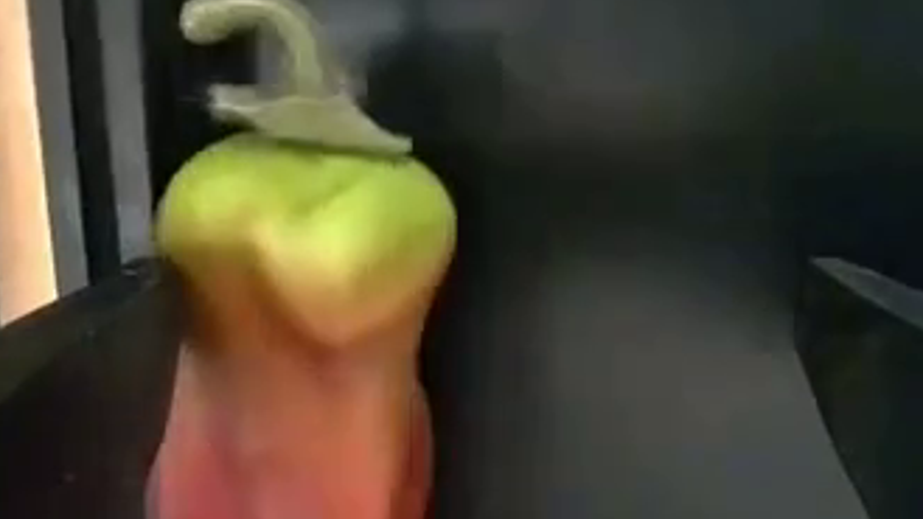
Would the gripper have to move left or right to meet the pepper? Reply in plain English.
I'd say left.

How far away from the viewer does the pepper sit? Reply in plain English.
9.7cm.

